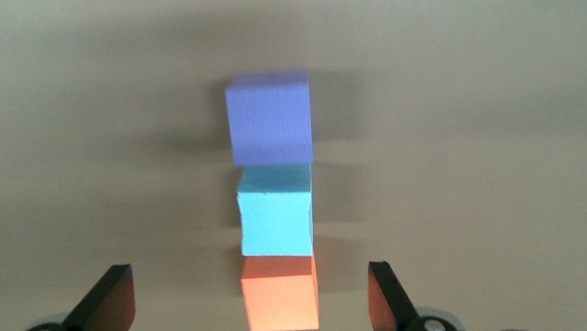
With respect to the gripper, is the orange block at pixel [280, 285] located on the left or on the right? right
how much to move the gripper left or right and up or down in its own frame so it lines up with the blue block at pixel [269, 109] right by 0.6 cm; up by 5.6 cm
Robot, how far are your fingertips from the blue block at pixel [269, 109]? ~13.8 cm
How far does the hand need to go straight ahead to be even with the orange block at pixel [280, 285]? ~16.6 cm
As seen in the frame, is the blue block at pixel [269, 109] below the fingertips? no
